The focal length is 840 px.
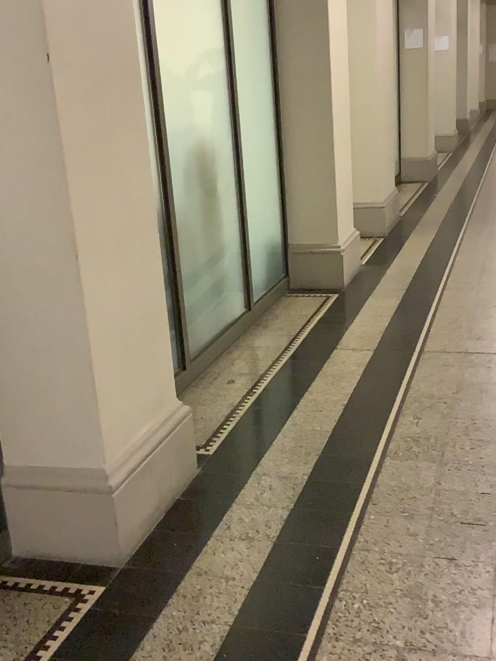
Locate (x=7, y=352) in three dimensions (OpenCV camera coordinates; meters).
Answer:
(-0.68, 0.06, 2.40)

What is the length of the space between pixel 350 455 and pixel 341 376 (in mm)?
796

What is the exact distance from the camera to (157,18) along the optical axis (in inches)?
139

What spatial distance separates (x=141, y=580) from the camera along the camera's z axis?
2.36 m

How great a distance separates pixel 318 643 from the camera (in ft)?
6.67

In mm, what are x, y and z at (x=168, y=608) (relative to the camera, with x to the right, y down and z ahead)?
(-208, 735, 2227)

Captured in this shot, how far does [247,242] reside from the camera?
4692 mm

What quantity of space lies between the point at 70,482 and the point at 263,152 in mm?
2932

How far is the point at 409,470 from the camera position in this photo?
2.88 meters

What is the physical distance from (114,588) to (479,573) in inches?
39.6

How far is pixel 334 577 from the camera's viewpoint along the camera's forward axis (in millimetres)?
2295

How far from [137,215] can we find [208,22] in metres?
1.82

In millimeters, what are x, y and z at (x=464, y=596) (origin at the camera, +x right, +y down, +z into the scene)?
(563, 693, 2163)

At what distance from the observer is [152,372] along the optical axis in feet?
8.79

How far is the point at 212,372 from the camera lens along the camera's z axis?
12.7 ft

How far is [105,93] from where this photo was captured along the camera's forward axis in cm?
236

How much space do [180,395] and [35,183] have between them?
1.48 metres
